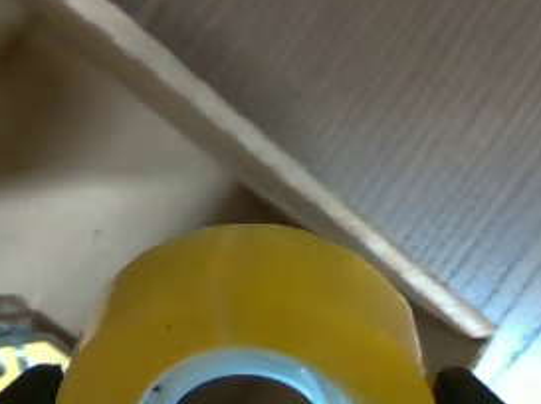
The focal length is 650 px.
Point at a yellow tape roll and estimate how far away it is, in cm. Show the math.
Location: (248, 300)
Endpoints: (66, 378), (423, 378)
Size in pixels = 423 − 66 = 357 px
True size ≈ 4.3 cm
Depth = focal length × true size / size in pixels = 650 × 4.3 / 357 = 7.8 cm
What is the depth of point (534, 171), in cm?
22.5
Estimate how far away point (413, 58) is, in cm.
22.0
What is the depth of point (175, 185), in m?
0.209
